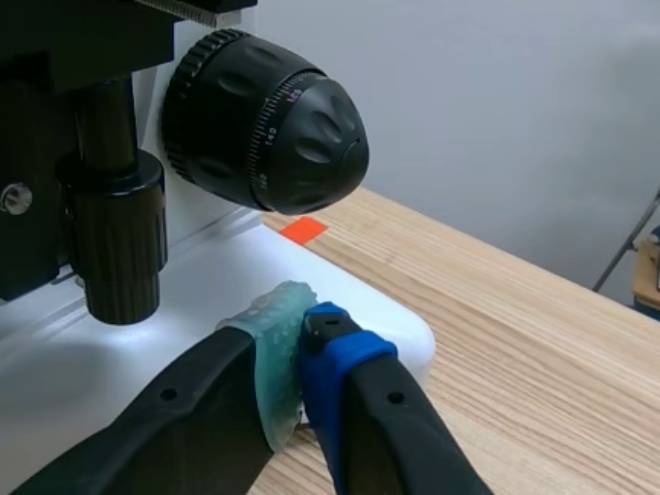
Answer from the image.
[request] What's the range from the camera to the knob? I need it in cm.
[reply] ~18.7 cm.
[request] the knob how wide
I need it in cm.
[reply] ~7.0 cm.
